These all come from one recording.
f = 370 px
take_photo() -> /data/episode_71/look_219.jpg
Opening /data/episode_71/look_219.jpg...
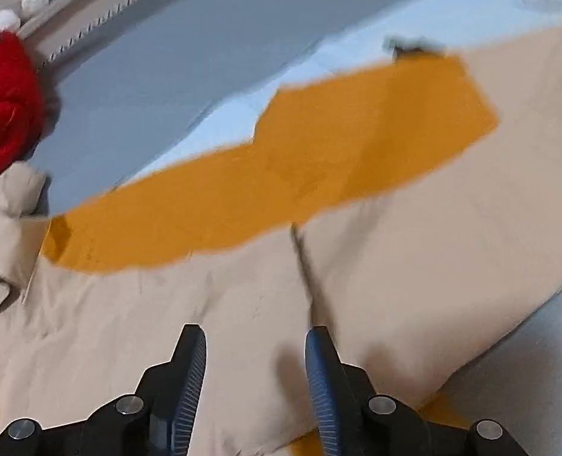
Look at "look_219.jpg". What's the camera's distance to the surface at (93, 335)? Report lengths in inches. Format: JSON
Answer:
{"estimate_in": 10.1}
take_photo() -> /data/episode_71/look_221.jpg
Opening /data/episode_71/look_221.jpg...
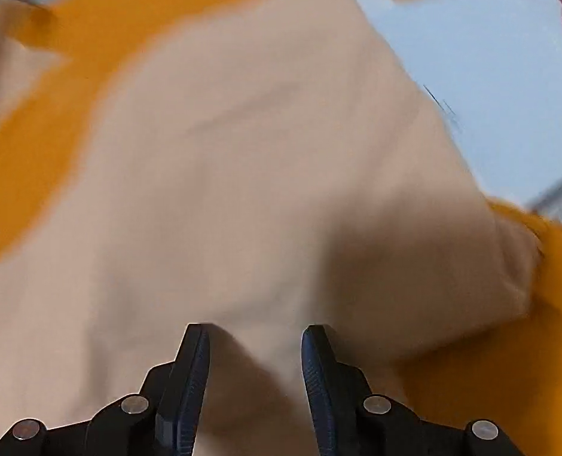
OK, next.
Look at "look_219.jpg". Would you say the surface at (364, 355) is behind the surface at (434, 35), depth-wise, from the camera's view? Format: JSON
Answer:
{"estimate": false}
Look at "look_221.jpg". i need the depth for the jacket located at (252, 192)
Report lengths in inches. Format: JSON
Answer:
{"estimate_in": 5.1}
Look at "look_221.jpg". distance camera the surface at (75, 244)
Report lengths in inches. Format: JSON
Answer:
{"estimate_in": 5.5}
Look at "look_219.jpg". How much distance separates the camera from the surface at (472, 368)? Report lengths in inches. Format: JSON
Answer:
{"estimate_in": 6.7}
